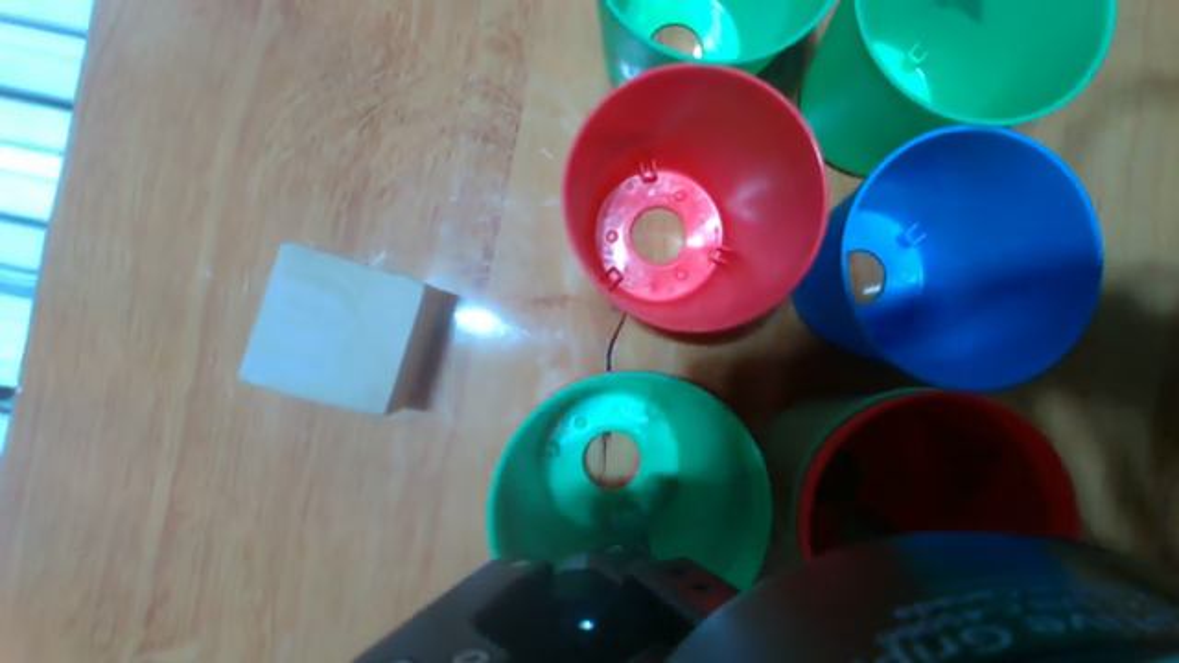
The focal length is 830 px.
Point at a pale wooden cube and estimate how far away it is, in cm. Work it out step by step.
Position in the image: (345, 328)
Edge pixels: (328, 402), (368, 268)
Size in pixels = sqrt((368 - 328)^2 + (402 - 268)^2) = 140 px
Physical size ≈ 4.5 cm
Distance = focal length * physical size / size in pixels = 830 * 4.5 / 140 = 26.7 cm
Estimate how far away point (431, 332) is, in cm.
31.8
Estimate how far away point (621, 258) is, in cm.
32.7
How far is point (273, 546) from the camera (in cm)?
32.0
